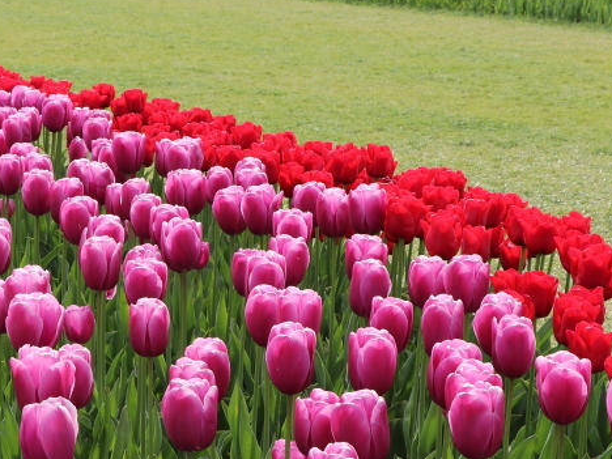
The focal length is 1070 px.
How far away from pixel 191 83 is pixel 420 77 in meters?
2.75

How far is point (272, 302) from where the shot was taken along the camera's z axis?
9.25ft

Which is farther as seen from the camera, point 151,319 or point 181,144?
point 181,144

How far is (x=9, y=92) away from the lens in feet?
20.5

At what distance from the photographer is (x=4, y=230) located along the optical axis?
3.45 m

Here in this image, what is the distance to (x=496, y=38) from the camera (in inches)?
641

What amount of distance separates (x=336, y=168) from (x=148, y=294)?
191 centimetres

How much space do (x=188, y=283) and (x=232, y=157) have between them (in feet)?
2.98

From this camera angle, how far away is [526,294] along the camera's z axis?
3.37m

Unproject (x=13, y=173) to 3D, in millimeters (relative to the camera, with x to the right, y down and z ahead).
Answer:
(-1233, -236, 4451)

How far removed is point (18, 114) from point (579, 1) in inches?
583

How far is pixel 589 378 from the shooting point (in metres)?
2.57

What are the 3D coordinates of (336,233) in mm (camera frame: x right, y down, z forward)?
(111, 13, 3980)

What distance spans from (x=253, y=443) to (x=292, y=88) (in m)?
9.30

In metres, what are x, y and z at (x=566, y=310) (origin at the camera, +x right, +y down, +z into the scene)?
(0.72, 0.22, 3.05)

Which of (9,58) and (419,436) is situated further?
(9,58)

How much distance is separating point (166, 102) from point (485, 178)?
124 inches

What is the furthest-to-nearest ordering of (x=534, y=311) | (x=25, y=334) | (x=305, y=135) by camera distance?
(x=305, y=135)
(x=534, y=311)
(x=25, y=334)

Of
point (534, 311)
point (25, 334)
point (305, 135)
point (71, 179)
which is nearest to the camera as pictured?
point (25, 334)

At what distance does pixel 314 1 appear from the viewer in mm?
21488

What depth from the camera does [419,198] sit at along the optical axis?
443 centimetres

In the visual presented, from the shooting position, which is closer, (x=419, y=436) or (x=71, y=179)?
(x=419, y=436)

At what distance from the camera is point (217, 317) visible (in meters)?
3.79
